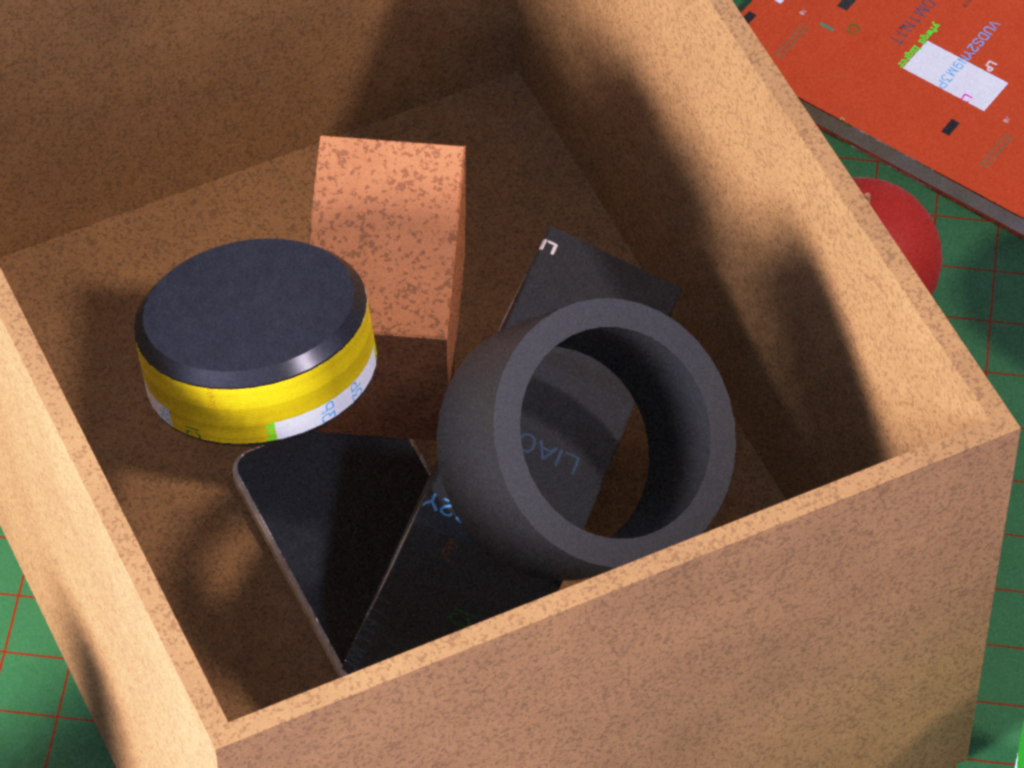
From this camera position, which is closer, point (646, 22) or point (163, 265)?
point (646, 22)

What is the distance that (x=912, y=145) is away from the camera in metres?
1.717

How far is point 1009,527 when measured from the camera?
1615 millimetres

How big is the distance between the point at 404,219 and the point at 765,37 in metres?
0.305

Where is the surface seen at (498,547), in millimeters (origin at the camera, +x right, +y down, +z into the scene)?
(-5, 59, 1430)

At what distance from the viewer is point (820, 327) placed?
1506 mm

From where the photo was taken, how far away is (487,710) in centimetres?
135.8

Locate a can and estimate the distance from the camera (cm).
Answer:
[255, 342], 142.1 cm

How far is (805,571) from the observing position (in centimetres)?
138.2

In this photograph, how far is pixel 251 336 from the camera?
142.4 centimetres

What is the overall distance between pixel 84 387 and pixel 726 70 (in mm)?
324

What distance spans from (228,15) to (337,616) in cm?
25.7

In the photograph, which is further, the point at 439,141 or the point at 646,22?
the point at 439,141

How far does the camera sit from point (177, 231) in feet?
5.595

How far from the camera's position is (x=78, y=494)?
138.2cm

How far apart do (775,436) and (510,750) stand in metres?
0.265

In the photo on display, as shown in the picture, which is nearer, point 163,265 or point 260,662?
point 260,662

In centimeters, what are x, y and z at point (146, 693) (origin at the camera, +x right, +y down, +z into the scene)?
(-12.8, 10.9, 140.1)

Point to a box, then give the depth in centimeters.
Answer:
(399, 269), 149.6 centimeters
